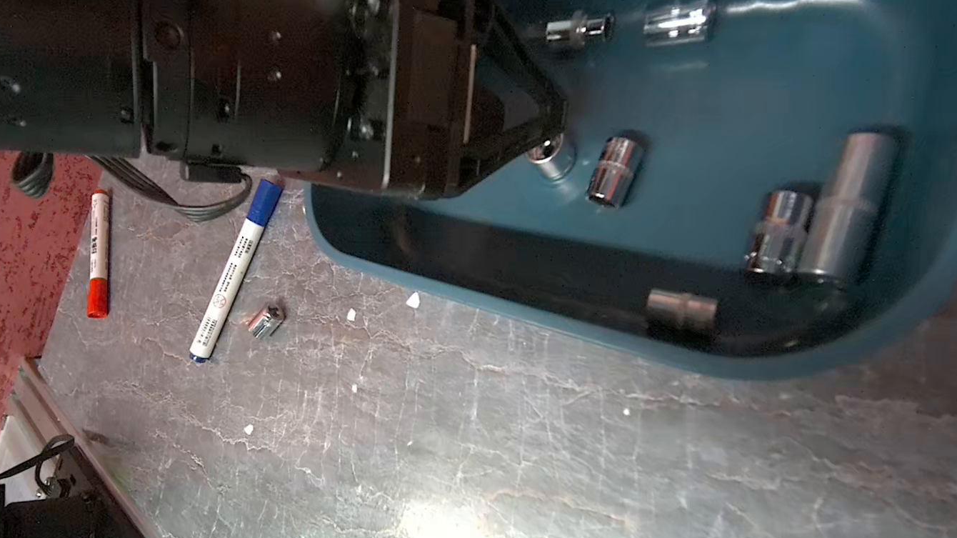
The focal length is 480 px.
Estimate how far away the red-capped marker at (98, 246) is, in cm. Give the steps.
Physical span: about 14.6 cm
Edges: (98, 318), (99, 189)
Apparent span = sqrt((99 - 98)^2 + (318 - 189)^2) = 129 px
Depth = focal length * physical span / apparent span = 480 * 14.6 / 129 = 54.3 cm
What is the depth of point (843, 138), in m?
0.179
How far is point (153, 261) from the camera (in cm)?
47.3
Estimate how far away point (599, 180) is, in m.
0.219
